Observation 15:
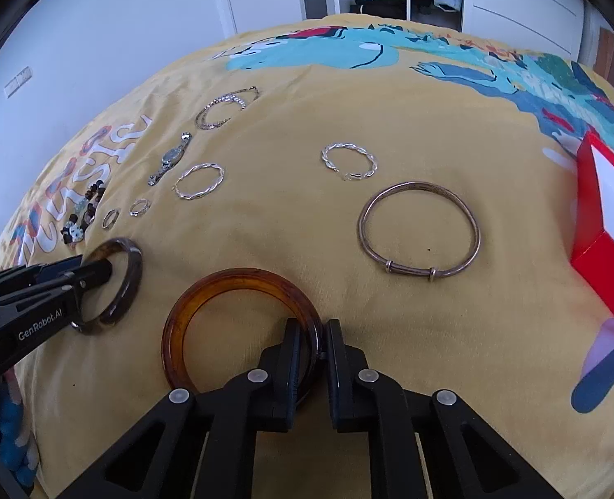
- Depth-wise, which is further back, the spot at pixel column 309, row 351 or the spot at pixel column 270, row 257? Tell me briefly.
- The spot at pixel column 270, row 257 sits farther back.
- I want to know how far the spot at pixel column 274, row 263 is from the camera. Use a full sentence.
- The camera is 0.123 m from the spot at pixel column 274, row 263.
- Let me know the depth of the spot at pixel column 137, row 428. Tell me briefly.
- Close to 0.046 m.
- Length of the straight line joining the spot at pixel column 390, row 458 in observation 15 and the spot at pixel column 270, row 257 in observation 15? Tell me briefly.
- roughly 0.102 m
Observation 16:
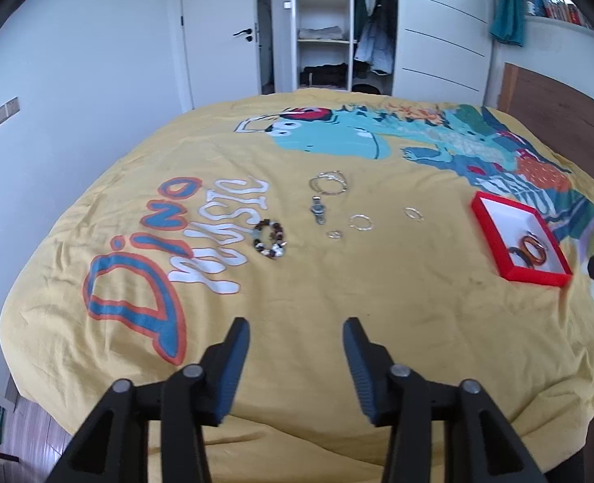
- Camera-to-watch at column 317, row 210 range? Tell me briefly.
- Somewhere near 0.421 m.
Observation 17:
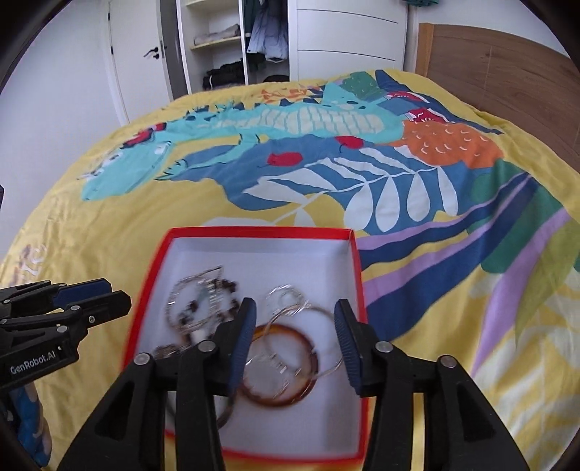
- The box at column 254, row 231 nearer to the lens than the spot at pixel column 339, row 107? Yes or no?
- yes
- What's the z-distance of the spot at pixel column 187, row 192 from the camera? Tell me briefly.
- Roughly 0.318 m.
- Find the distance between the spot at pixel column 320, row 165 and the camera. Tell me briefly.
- The depth is 0.322 m.
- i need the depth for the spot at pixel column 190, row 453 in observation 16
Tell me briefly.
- Estimated at 0.039 m.
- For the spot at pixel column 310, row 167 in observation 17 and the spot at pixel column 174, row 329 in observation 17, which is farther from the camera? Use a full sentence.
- The spot at pixel column 310, row 167 in observation 17 is more distant.
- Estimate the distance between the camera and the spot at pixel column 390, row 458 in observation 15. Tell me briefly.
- That's 0.041 m.
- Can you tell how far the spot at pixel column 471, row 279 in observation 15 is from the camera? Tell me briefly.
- I'd estimate 0.104 m.
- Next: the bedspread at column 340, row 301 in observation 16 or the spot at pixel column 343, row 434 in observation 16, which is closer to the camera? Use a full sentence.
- The spot at pixel column 343, row 434 in observation 16 is in front.
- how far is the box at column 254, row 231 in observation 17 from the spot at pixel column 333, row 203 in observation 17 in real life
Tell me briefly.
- Close to 0.113 m.
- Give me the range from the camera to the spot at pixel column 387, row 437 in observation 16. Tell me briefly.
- Around 0.166 m.
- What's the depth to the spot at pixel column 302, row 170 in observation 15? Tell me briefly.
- That's 0.160 m.
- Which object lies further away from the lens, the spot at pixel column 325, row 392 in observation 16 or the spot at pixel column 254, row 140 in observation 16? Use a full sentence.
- The farther one is the spot at pixel column 254, row 140 in observation 16.
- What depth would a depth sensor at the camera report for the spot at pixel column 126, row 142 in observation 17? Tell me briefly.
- About 0.567 m.
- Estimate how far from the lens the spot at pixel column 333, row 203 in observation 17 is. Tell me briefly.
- Depth: 0.277 m.
